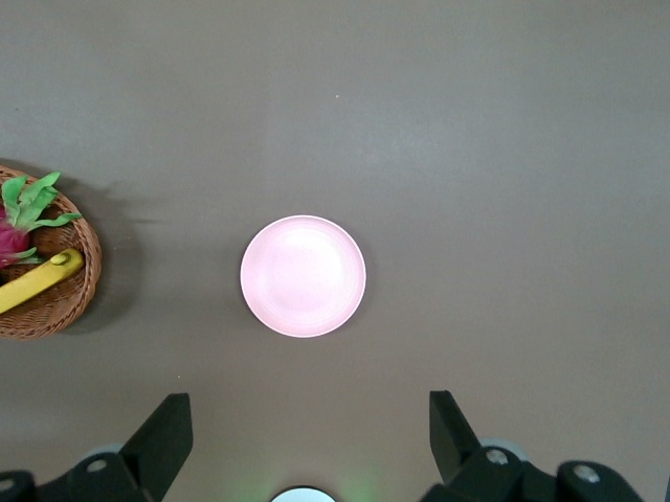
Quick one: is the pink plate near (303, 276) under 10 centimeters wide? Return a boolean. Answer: false
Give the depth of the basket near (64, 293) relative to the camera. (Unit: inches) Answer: approx. 24.7 inches
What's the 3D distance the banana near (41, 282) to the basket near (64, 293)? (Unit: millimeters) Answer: approx. 46 millimeters
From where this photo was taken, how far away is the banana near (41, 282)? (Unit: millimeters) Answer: approx. 587 millimeters
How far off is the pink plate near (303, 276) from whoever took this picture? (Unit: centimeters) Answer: approx. 65.2 centimeters
